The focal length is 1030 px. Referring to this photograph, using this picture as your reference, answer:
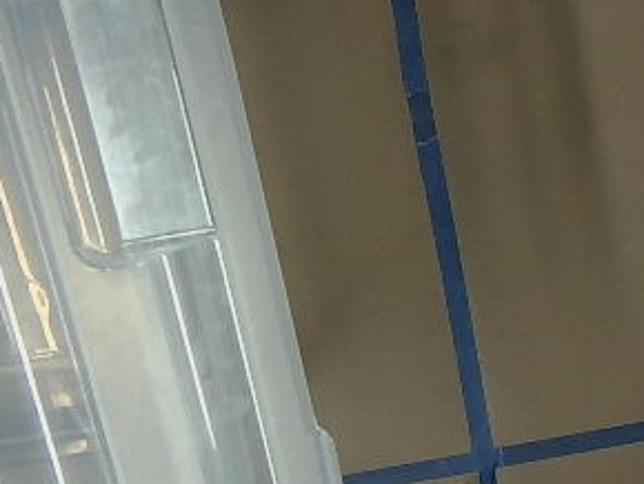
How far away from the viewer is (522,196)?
0.45m

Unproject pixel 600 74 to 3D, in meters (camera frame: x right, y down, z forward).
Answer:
(0.119, -0.072, 0.432)

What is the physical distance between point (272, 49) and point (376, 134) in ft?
0.19

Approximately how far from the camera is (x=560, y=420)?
1.562ft

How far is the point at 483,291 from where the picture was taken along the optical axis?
0.46m

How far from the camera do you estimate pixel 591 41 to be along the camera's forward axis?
1.404 feet

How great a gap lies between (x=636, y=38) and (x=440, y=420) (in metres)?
0.20

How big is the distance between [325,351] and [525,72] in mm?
155

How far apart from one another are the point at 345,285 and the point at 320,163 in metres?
0.06

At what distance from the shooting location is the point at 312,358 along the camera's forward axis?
477 millimetres

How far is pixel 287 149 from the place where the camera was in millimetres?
451

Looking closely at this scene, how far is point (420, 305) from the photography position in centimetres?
46.6

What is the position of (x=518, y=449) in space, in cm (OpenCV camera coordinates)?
(9.2, 9.7, 48.1)

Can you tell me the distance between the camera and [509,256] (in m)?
0.46

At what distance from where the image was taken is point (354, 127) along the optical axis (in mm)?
446

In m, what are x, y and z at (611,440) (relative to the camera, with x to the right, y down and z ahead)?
(0.135, 0.094, 0.477)

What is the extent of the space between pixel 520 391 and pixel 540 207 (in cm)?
8.8
